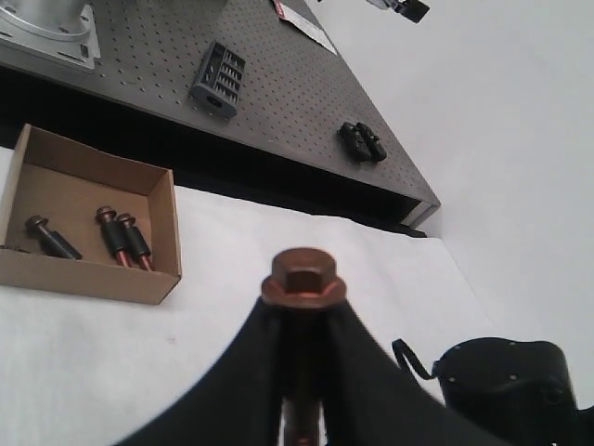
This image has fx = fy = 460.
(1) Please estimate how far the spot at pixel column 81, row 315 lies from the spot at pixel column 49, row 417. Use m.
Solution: Between the spot at pixel column 81, row 315 and the spot at pixel column 49, row 417, the distance is 0.090 meters.
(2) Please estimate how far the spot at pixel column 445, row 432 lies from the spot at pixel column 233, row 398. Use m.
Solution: Between the spot at pixel column 445, row 432 and the spot at pixel column 233, row 398, the distance is 0.031 meters.
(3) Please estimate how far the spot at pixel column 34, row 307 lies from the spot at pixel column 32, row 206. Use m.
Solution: Between the spot at pixel column 34, row 307 and the spot at pixel column 32, row 206, the distance is 0.109 meters.
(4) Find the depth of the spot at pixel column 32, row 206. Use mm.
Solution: Along the camera's viewing axis, the spot at pixel column 32, row 206 is 448 millimeters out.
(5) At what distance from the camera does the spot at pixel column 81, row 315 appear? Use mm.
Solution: The spot at pixel column 81, row 315 sits 408 millimeters from the camera.
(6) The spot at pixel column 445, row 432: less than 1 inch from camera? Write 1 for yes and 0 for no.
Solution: 0
